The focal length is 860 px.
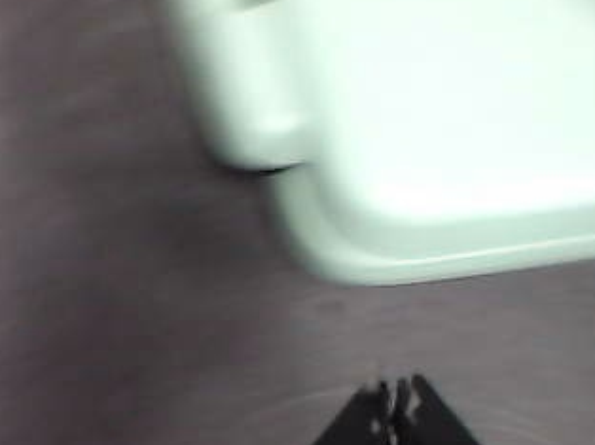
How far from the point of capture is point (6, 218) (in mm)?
324

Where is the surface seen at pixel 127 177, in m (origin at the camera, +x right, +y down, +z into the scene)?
(-0.064, -0.018, 0.339)

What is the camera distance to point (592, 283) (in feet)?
1.15

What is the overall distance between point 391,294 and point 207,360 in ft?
0.24

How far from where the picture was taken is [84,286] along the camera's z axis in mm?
318

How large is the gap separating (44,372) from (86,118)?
101 mm

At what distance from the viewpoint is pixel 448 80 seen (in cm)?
27.2

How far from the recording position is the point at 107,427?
29.8 cm

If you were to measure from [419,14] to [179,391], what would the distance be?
0.15 meters

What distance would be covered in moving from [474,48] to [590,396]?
0.15 metres

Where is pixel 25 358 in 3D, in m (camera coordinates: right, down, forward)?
(-0.090, 0.046, 0.304)

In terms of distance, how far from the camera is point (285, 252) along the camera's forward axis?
336mm

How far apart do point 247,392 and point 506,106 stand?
0.14m

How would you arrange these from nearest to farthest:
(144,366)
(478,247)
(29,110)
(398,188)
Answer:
(398,188), (478,247), (144,366), (29,110)

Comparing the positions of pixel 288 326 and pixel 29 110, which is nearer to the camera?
pixel 288 326

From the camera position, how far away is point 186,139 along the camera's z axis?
0.35 metres

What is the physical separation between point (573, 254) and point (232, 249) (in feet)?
0.42

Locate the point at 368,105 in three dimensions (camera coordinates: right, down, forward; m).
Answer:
(0.022, -0.036, 0.265)

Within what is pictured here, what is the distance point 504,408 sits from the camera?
0.32 m

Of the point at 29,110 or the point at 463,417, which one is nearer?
the point at 463,417

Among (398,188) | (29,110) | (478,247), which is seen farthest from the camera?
(29,110)

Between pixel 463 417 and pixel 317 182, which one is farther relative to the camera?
pixel 463 417

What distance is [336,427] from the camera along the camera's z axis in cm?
10.5
